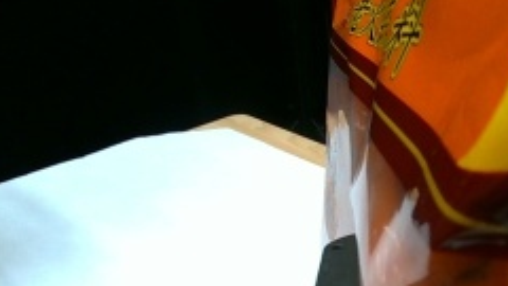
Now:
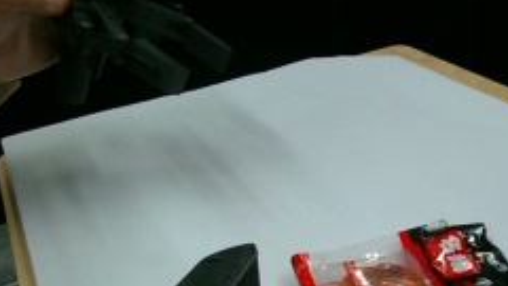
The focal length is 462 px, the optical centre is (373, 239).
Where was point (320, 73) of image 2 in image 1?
[141, 152]
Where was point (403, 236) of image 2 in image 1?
out of view
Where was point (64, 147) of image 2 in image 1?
out of view
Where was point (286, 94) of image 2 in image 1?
[98, 179]
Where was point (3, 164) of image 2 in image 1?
out of view
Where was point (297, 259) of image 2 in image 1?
out of view
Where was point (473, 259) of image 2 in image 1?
out of view
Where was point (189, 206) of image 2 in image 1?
out of view
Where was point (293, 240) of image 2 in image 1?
out of view
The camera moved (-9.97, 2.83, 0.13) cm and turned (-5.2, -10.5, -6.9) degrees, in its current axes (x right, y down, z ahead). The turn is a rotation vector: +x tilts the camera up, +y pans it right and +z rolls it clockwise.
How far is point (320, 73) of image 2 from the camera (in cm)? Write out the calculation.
Same point in image 1: (141, 152)
Lens distortion: small
With the camera's turn undone = (141, 152) rotated by (5.2, 10.5, 6.9) degrees = (249, 94)
Shift in x = 249 - 320 = -71 px
Pixels from centre = 249 - 373 = -124 px
Depth = (focal length * move right - pixels from centre * move ahead) / shift = (462 * (-9.97) - (-124) * 0.13) / (-71) = (-4606.14 - (-16.12)) / (-71) = -4590.02 / (-71) = 64.6 cm
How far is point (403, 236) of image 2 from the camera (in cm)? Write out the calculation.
Same point in image 1: out of view, so can't triangulate
Depth by eye ≈ 35.3 cm
